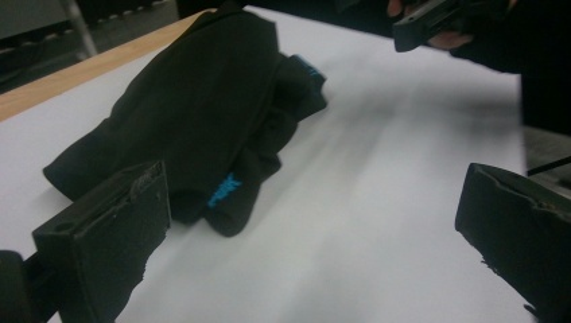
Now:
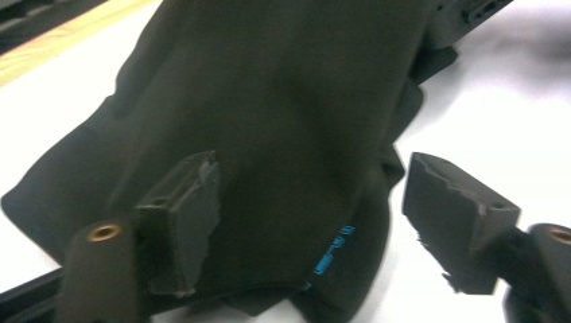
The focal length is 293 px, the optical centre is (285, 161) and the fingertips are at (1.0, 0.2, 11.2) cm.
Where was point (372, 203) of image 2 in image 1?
[250, 172]
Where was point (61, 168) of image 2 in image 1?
[79, 155]
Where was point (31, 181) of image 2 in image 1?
[61, 158]
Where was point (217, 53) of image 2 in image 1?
[175, 93]
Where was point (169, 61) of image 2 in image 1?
[145, 100]
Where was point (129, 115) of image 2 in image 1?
[120, 128]
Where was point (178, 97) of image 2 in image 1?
[148, 119]
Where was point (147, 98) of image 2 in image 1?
[132, 117]
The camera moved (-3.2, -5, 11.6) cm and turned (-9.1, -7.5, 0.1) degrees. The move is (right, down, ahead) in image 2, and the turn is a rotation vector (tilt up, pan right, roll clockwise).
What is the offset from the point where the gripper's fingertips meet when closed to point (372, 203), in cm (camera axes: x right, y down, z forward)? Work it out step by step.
Same point in image 1: (250, 172)
Lens distortion: small
Without the rotation = (250, 172) rotated by (9.1, 7.5, -0.1) degrees = (288, 125)
Disparity in x = 288 - 372 = -84 px
Pixels from centre = 288 - 285 = 3 px
Depth = (focal length × move right - pixels from centre × move ahead) / disparity = (293 × (-3.2) - 3 × 11.6) / (-84) = (-937.6 - 34.8) / (-84) = -972.4 / (-84) = 11.6 cm
Right of the camera = (x - centre x) × depth / focal length = (372 - 285) × 11.6 / 293 = 3.4 cm
Down from the camera = (y - centre y) × depth / focal length = (203 - 161) × 11.6 / 293 = 1.7 cm
From the fingertips = (right, down, depth) - fingertips = (3.4, 1.7, 11.6) - (1.0, 0.2, 11.2) = (2.4, 1.5, 0.4) cm
Between the fingers? maybe
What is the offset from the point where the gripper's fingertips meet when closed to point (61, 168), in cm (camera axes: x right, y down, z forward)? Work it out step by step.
Same point in image 1: (79, 155)
Lens distortion: small
Without the rotation = (79, 155) rotated by (9.1, 7.5, -0.1) degrees = (129, 110)
Disparity in x = 129 - 61 = 68 px
Pixels from centre = 129 - 285 = -156 px
Depth = (focal length × move right - pixels from centre × move ahead) / disparity = (293 × (-3.2) - (-156) × 11.6) / 68 = (-937.6 - (-1809.6)) / 68 = 872 / 68 = 12.8 cm
Right of the camera = (x - centre x) × depth / focal length = (61 - 285) × 12.8 / 293 = -9.8 cm
Down from the camera = (y - centre y) × depth / focal length = (168 - 161) × 12.8 / 293 = 0.3 cm
From the fingertips = (right, down, depth) - fingertips = (-9.8, 0.3, 12.8) - (1.0, 0.2, 11.2) = (-10.8, 0.1, 1.6) cm
Between the fingers? no
